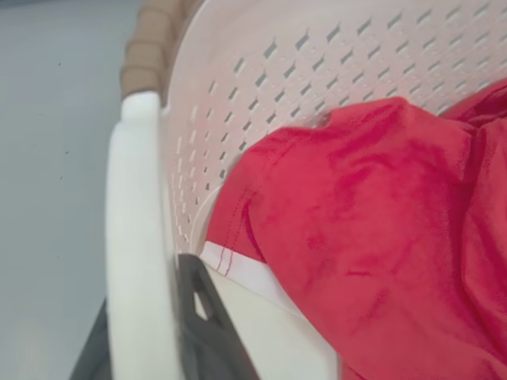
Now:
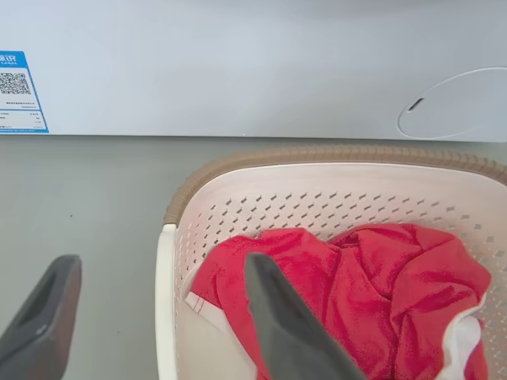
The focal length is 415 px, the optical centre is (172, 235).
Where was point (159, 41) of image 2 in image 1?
out of view
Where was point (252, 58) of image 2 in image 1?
out of view
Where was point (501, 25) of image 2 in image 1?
out of view
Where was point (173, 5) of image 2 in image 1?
out of view
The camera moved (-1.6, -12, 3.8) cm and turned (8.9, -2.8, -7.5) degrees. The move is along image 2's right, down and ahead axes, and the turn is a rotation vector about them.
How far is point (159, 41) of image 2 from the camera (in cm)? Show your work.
In image 1: out of view, so can't triangulate
Estimated depth: about 33.0 cm
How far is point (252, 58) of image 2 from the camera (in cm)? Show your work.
In image 1: out of view, so can't triangulate
Estimated depth: about 34.8 cm
